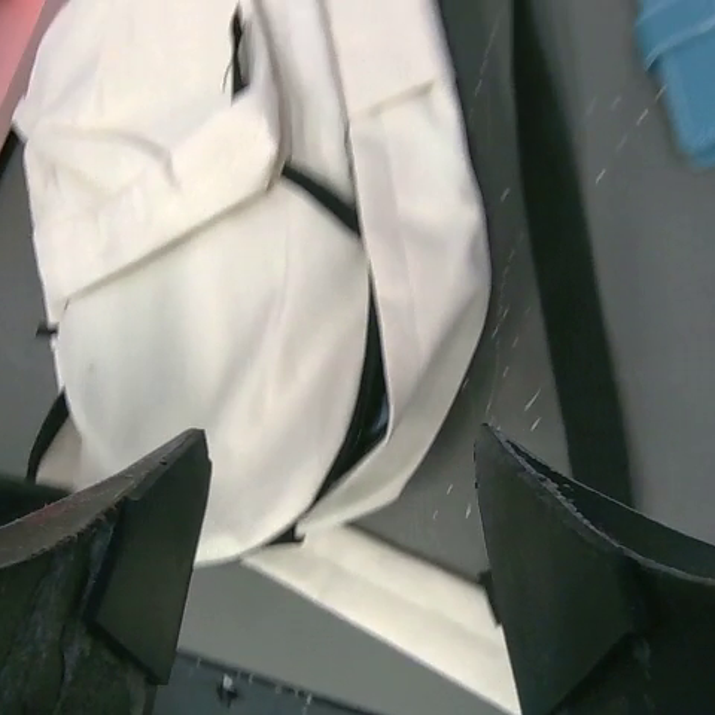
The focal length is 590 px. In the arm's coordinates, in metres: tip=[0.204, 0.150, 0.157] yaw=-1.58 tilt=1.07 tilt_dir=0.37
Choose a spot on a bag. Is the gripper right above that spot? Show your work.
Bag: pixel (222, 298)
Going straight down, the gripper lands at: (526, 426)
Error right in the picture ~ -0.120 m
Error up in the picture ~ 0.060 m
Picture right, in the arm's axes = (cos(yaw), sin(yaw)) = (cos(-1.58), sin(-1.58)) = (-0.009, -1.000)
Picture up, in the arm's axes = (-sin(yaw), cos(yaw)) = (1.000, -0.009)
Move = error right * picture right + error up * picture up = -0.120 * (-0.009, -1.000) + 0.060 * (1.000, -0.009) = (0.061, 0.119) m
Target = tip + move = (0.204, 0.150) + (0.061, 0.119) = (0.265, 0.269) m
Length of the move = sqrt(0.061**2 + 0.119**2) = 0.134 m
Lined up (within 0.02 m)? 0.134 >= 0.02, so no
